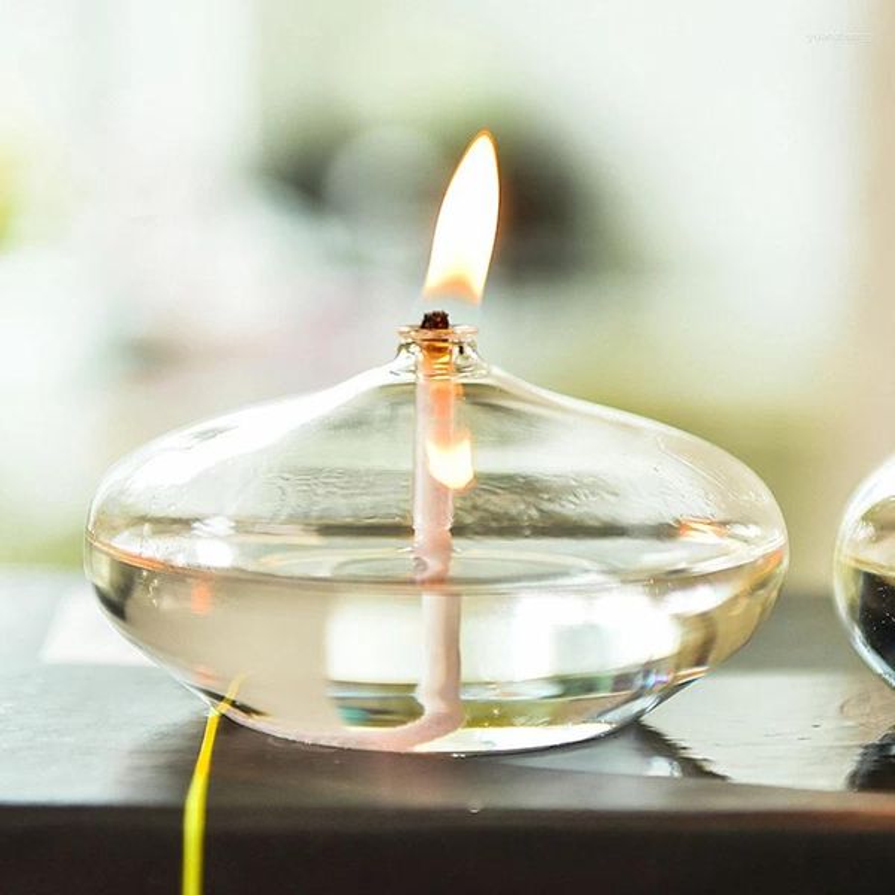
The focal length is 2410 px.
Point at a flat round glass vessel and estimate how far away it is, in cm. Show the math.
Position in the image: (433, 561)
Edges: (87, 555), (785, 561)
Size in the image = √((785 - 87)² + (561 - 555)²) = 698 px
True size ≈ 11.7 cm
Distance = focal length · true size / size in the image = 2410 · 11.7 / 698 = 40.4 cm
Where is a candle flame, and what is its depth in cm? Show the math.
Position in the image: (466, 225)
Edges: (451, 296), (487, 132)
Size in the image = √((487 - 451)² + (296 - 132)²) = 168 px
True size ≈ 3.1 cm
Distance = focal length · true size / size in the image = 2410 · 3.1 / 168 = 44.5 cm
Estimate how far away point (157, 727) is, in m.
0.429
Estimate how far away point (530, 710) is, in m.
0.396
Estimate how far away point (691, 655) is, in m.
0.405
